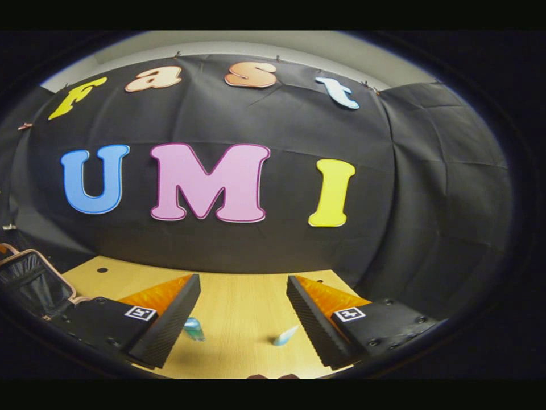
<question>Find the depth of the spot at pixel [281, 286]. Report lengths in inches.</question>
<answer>23.5</answer>
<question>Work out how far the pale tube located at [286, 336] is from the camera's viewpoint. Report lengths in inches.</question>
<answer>10.3</answer>
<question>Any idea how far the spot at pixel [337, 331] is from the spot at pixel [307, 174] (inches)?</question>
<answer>21.9</answer>
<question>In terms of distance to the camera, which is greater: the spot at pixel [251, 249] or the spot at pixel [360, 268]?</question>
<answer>spot at pixel [360, 268]</answer>
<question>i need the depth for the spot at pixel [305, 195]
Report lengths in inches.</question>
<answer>23.2</answer>
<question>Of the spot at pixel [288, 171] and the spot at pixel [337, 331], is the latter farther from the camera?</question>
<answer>No</answer>
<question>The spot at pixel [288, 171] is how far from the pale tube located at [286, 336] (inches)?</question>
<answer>20.9</answer>
